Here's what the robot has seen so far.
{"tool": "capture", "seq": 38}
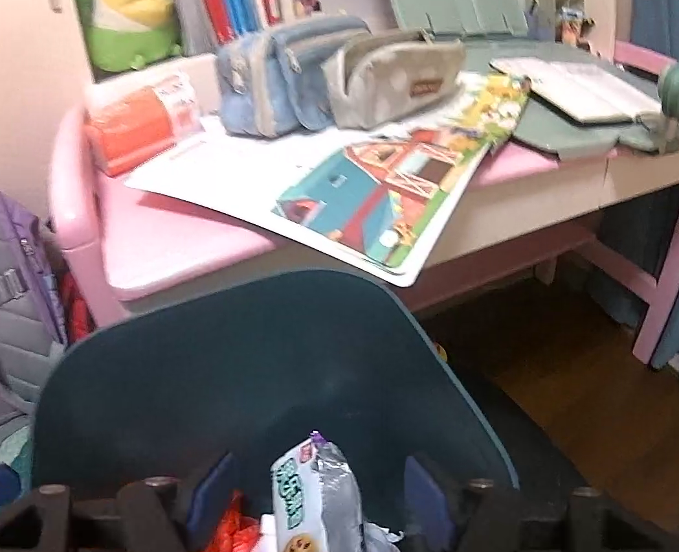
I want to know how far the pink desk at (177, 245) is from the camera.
35.2 cm

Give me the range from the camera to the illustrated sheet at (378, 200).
34.7 cm

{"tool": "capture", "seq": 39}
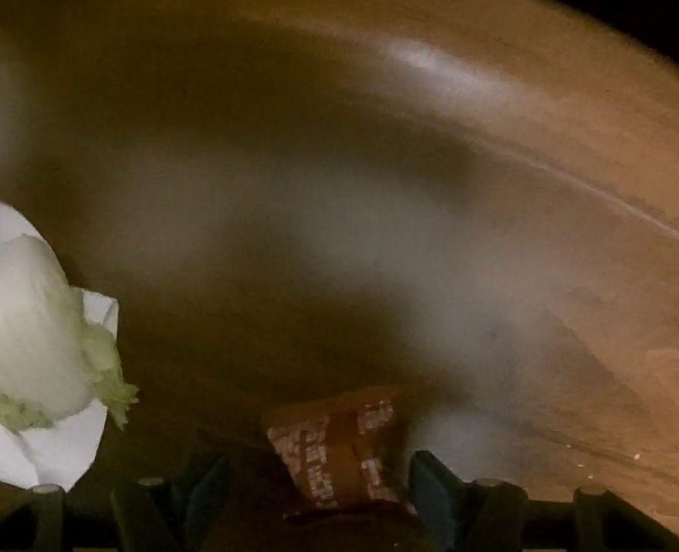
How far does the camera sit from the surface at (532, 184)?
18.7 cm

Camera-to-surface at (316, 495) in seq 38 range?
31.7 cm

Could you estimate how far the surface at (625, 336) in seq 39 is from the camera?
18.2 cm

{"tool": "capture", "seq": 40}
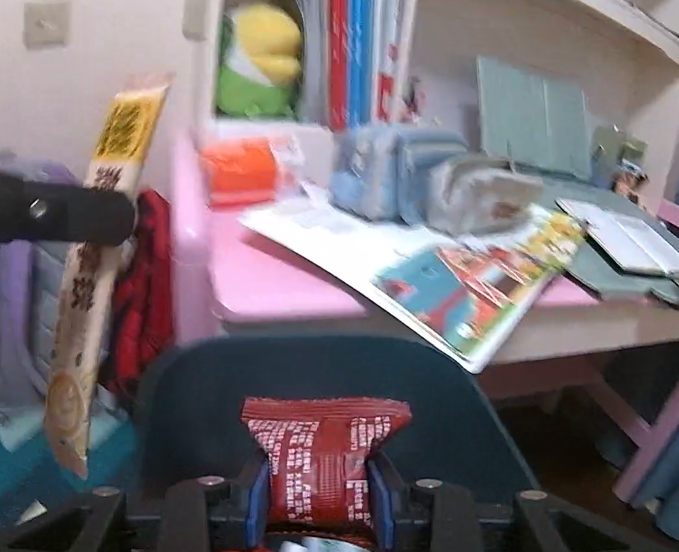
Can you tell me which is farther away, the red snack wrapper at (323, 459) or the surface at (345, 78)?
the surface at (345, 78)

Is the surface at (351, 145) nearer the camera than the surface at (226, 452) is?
no

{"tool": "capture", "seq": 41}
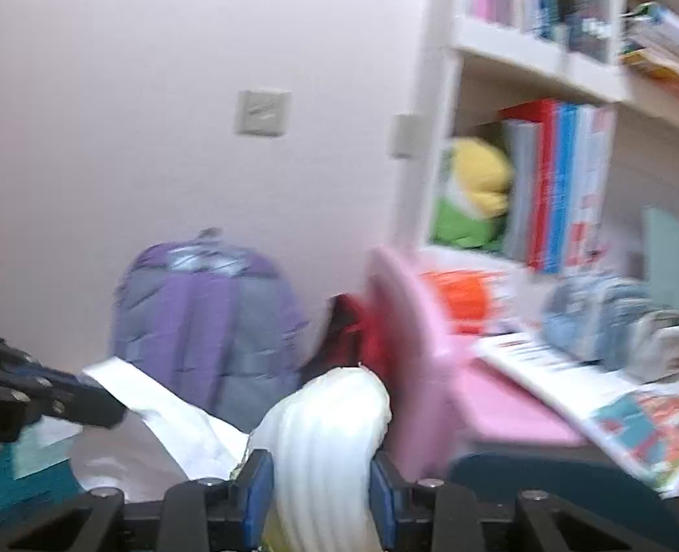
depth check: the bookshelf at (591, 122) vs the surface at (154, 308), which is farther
the surface at (154, 308)

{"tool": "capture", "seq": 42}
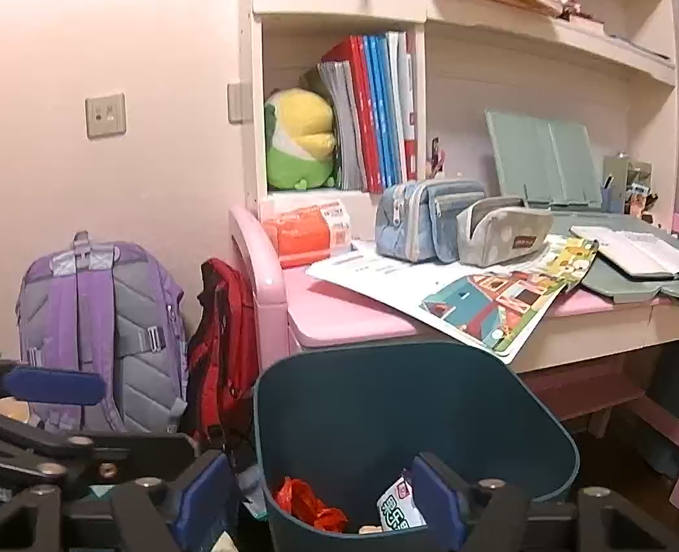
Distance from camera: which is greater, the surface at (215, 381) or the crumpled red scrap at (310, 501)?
the surface at (215, 381)

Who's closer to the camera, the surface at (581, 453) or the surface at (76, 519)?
the surface at (76, 519)

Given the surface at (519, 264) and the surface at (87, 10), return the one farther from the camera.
the surface at (87, 10)

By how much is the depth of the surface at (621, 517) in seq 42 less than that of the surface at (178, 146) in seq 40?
53.1 cm

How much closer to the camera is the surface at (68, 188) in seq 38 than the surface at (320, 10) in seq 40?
27.3 cm

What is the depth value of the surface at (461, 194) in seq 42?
64.9 cm

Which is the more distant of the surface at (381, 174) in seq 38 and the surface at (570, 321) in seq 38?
the surface at (570, 321) in seq 38

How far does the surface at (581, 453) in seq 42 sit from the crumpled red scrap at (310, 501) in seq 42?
125.6 cm

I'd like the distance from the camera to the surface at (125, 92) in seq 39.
19.4 cm

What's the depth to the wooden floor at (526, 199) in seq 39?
18.6 cm

